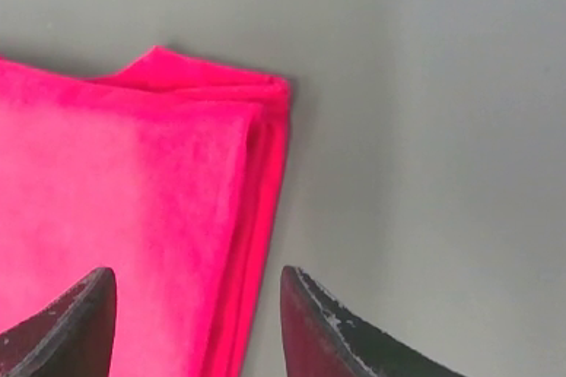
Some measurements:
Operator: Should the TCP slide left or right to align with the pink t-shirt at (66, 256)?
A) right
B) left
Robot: B
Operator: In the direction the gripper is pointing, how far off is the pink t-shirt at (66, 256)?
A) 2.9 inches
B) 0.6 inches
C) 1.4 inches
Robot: A
